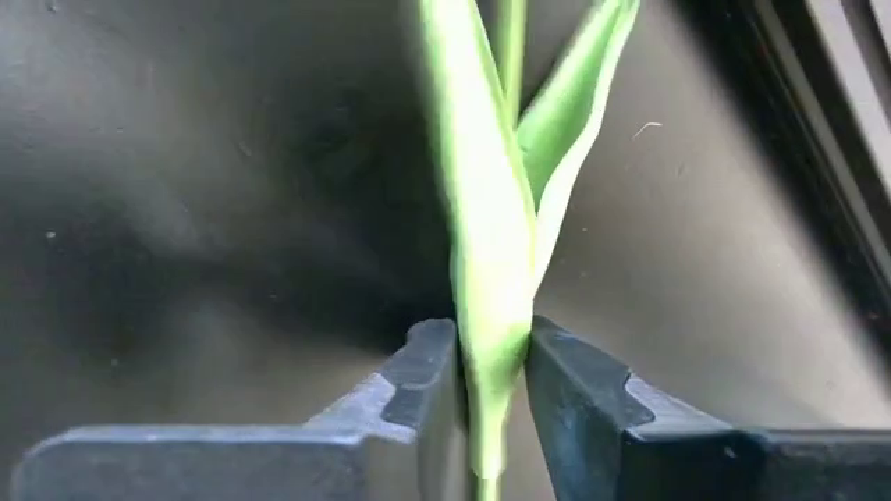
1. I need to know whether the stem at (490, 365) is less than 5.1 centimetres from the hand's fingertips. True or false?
true
